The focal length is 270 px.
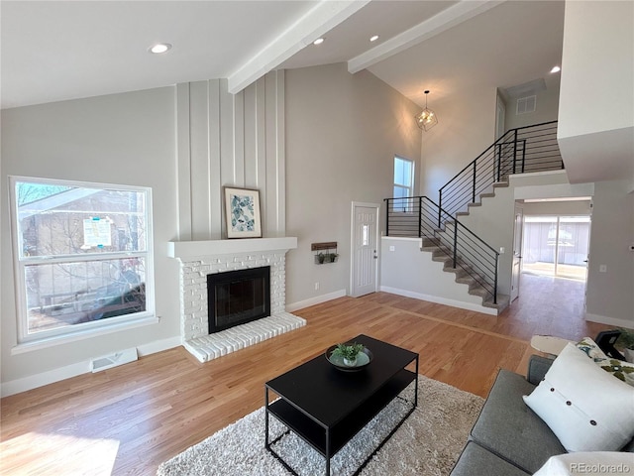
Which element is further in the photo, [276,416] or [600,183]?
[600,183]

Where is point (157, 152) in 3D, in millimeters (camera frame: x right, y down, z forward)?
(-1880, -1007, 3205)

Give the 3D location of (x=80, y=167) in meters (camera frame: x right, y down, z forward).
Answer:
(-2.36, -0.71, 2.73)

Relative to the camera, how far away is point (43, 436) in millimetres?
2041

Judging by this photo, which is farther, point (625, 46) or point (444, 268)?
point (444, 268)

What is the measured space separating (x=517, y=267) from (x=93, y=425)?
699 centimetres

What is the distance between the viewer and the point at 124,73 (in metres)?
2.46

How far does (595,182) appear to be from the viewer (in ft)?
14.5

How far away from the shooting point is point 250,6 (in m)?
2.08

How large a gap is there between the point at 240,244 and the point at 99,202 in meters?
1.61

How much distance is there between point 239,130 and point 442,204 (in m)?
5.76

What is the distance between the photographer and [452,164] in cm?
722

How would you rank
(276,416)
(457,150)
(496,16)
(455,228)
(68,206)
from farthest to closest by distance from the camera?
(457,150)
(455,228)
(496,16)
(68,206)
(276,416)

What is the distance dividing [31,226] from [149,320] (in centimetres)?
146

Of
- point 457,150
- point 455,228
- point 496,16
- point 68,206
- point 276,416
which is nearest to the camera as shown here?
point 276,416

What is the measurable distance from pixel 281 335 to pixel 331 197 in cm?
272

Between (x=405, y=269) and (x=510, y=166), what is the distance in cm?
404

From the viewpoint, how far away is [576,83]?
6.97ft

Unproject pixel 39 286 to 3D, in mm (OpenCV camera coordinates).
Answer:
(-2676, 463, 2627)

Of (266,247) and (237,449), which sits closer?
(237,449)

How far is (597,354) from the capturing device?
1692 millimetres

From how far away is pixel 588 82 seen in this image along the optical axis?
80.7 inches

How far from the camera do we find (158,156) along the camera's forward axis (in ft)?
10.6
